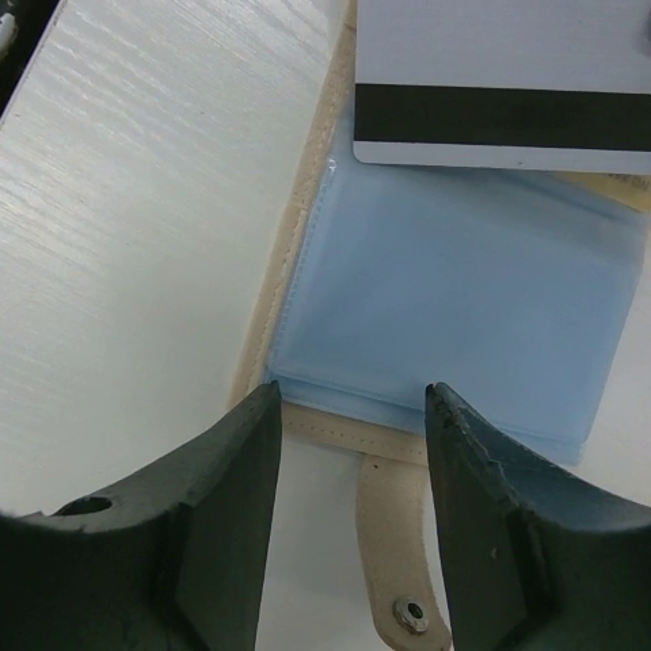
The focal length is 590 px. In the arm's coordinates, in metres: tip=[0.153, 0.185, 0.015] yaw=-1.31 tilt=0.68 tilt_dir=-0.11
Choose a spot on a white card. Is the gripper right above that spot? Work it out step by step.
White card: at (514, 84)
Spot straight below the gripper: (349, 390)
Gap right in the picture ≈ 0.033 m
Gap up in the picture ≈ 0.073 m
Picture right, in the arm's axes = (cos(yaw), sin(yaw)) = (cos(-1.31), sin(-1.31)) = (0.258, -0.966)
Picture up, in the arm's axes = (-sin(yaw), cos(yaw)) = (0.966, 0.258)
Move = gap right × picture right + gap up × picture up = 0.033 × (0.258, -0.966) + 0.073 × (0.966, 0.258) = (0.079, -0.013) m
Target = tip + move = (0.153, 0.185) + (0.079, -0.013) = (0.232, 0.172) m
Distance to move = √(0.079² + (-0.013)²) = 0.080 m
Lined up (within 0.02 m)? 0.080 ≥ 0.02, so no
